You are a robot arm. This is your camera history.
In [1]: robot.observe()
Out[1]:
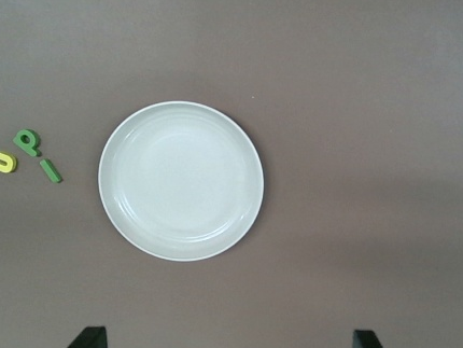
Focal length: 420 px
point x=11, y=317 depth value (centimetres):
59
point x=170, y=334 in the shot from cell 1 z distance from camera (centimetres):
58
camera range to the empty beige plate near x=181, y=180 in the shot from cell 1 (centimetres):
53
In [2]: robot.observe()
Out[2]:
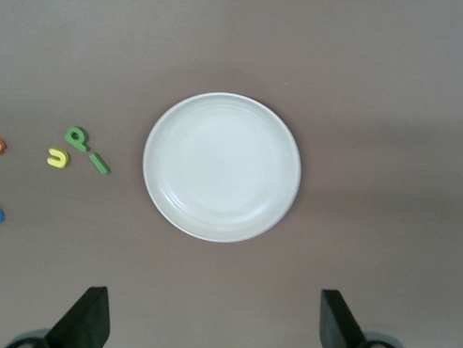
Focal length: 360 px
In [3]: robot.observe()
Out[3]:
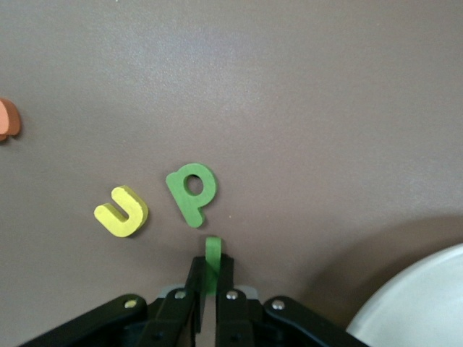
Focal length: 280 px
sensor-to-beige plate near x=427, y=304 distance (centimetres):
15
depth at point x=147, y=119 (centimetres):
16
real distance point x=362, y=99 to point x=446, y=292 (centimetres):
11
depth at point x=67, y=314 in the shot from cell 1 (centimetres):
59
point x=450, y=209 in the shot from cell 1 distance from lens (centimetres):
52
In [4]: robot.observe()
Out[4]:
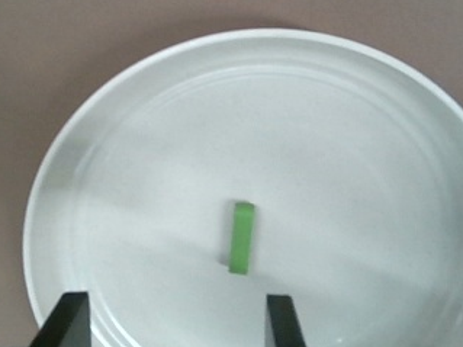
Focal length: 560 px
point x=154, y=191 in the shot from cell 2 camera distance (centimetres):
48
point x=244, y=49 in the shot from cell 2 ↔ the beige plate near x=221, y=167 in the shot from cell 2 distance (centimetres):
15
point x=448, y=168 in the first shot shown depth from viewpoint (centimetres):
51
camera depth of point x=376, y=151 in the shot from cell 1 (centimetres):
51
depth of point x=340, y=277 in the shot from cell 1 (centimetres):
55
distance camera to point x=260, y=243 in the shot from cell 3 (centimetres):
16
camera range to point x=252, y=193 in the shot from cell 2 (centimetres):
49
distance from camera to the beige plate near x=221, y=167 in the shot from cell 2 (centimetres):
48
